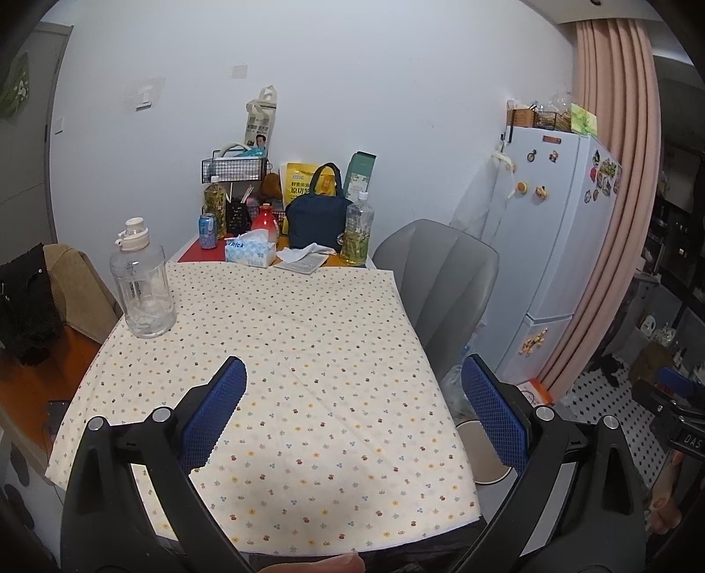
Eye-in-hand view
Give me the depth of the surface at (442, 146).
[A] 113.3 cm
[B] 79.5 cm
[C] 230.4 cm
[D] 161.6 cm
A
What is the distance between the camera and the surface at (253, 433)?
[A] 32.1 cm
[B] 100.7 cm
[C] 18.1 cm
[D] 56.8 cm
A
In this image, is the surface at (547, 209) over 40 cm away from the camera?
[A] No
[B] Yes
B
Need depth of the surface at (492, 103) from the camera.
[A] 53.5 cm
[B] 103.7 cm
B
